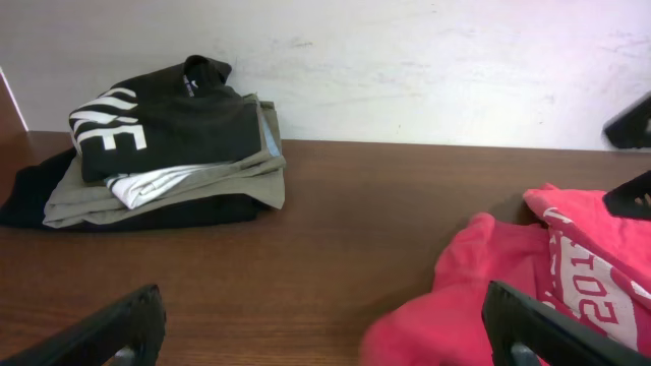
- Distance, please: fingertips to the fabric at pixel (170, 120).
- approx. 0.399m
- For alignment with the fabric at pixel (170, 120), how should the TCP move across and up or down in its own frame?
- left by 0.201m; down by 0.040m
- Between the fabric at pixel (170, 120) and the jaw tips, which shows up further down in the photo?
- the jaw tips
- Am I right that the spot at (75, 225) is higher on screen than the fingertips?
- yes
